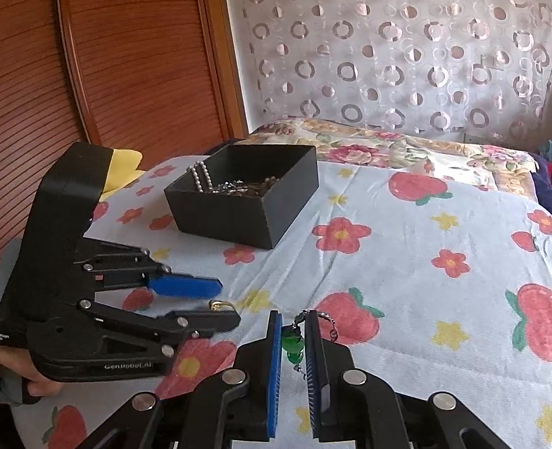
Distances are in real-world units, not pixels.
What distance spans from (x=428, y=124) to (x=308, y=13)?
1.183 m

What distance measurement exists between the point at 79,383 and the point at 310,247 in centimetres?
24.4

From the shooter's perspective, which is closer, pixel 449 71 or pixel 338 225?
pixel 338 225

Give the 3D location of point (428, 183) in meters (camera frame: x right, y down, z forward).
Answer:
(0.195, -0.056, 0.335)

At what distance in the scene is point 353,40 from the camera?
167.8 centimetres

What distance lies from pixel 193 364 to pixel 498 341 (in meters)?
0.220

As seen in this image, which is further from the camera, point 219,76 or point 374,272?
point 219,76

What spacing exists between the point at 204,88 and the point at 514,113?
192.7 centimetres

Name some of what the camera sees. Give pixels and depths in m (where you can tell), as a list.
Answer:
- bed (389, 143): 1.207 m
- yellow plush toy (125, 167): 0.743 m
- ring (219, 304)
- green-beaded chain bracelet (293, 341)
- table (436, 308): 0.185 m

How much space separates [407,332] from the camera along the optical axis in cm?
17.5

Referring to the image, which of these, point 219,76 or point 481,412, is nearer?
point 481,412

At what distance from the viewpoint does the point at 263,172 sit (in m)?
0.374

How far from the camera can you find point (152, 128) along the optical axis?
41.40 inches

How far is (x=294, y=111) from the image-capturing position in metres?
2.212

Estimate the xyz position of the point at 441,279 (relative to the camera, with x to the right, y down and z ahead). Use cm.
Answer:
(13.5, 4.3, 20.6)

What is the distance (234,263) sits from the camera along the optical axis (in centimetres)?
26.8

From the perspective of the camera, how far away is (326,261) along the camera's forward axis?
0.249 metres

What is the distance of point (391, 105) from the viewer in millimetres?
1833
